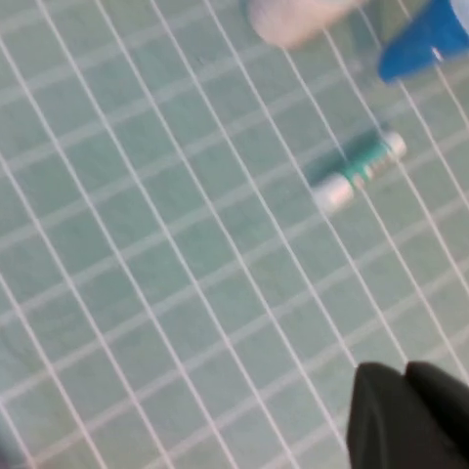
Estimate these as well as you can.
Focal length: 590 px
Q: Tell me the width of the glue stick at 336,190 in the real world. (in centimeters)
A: 2.1 centimeters.
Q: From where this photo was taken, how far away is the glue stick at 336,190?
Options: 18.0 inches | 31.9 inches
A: 18.0 inches
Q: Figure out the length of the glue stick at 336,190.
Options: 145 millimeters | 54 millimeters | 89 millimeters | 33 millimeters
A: 89 millimeters
